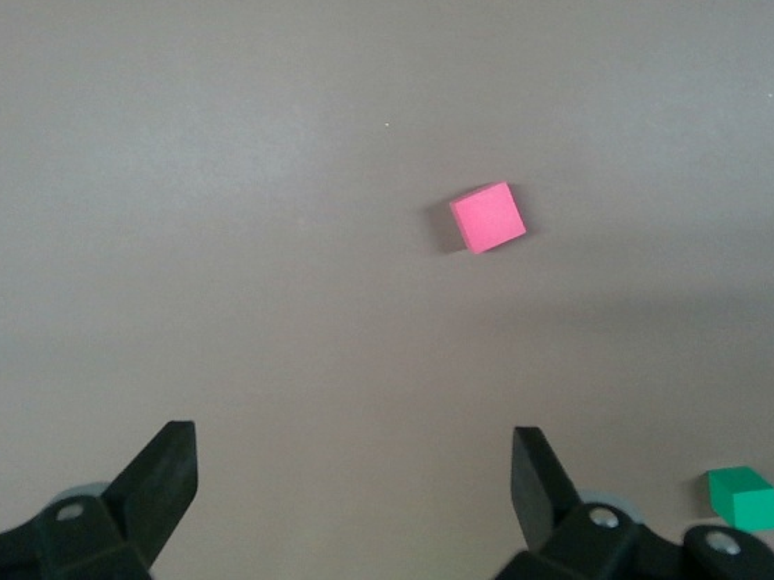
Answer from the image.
How far is the pink cube seen at (487, 215) from me, looking through this camera (millimeters)?

568 millimeters

camera image wise should i go up or down to be aiming at the pink cube seen at (487, 215)

up

I'm aiming for the pink cube seen at (487, 215): left or right from here?

right

